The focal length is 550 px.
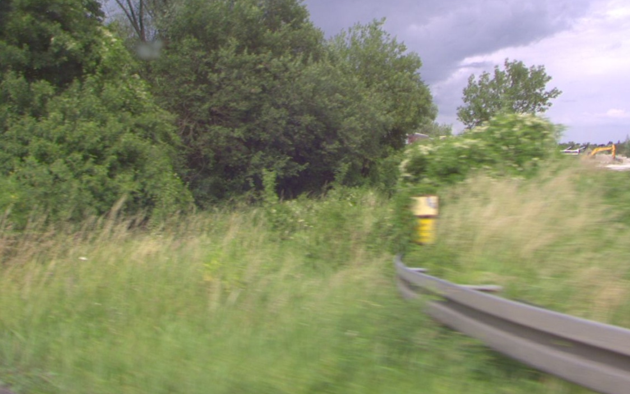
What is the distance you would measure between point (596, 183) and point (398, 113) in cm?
2348

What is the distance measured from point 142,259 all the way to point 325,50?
17001 millimetres

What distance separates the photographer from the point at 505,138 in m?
9.27

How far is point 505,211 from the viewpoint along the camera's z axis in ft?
19.1

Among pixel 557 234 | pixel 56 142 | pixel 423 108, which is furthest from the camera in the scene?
pixel 423 108

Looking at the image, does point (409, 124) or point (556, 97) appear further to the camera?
point (556, 97)

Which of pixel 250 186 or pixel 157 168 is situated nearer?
pixel 157 168

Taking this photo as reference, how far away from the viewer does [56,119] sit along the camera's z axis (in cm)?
1083

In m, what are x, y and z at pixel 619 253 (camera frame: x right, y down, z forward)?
(2.63, 0.47, 4.98)

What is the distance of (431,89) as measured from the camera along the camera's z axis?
32926 mm

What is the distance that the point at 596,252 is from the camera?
505 centimetres

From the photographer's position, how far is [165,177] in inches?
495

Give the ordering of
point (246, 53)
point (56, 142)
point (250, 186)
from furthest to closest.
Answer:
point (250, 186) → point (246, 53) → point (56, 142)

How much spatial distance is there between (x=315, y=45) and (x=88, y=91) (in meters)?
11.8

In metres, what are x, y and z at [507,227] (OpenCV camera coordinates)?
(1.71, 0.26, 5.05)

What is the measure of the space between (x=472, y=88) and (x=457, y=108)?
1.84 metres

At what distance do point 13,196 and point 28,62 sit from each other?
14.1ft

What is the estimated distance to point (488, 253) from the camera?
5556mm

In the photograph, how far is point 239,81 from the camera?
57.4ft

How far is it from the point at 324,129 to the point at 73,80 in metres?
9.15

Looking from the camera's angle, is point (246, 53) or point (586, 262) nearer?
point (586, 262)

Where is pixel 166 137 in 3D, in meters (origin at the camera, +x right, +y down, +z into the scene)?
(-4.27, -1.63, 15.52)

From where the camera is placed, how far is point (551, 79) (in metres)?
41.9
